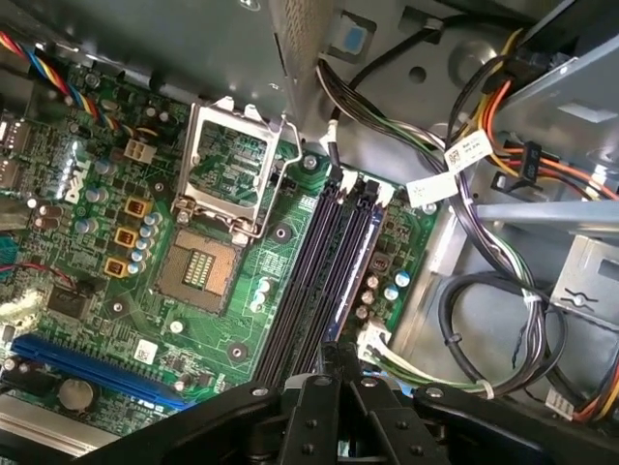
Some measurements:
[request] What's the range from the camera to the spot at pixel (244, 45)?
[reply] Approx. 11.7 centimeters
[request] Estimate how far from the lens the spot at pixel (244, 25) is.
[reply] Approx. 10.2 centimeters
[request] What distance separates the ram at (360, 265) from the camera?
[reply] Approx. 19.4 centimeters
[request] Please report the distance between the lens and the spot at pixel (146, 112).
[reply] Approx. 21.0 centimeters
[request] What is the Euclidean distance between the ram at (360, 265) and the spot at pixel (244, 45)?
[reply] Approx. 11.6 centimeters
